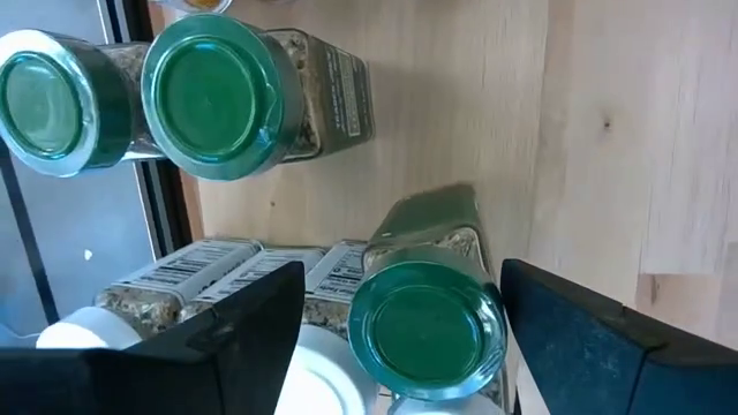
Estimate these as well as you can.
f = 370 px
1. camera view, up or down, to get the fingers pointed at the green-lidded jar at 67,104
Up.
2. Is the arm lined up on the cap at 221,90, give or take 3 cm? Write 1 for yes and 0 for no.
0
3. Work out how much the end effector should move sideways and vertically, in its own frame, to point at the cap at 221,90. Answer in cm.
5.0 cm to the left, then 5.2 cm up.
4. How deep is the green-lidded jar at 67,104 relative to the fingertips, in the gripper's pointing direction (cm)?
1.8 cm.
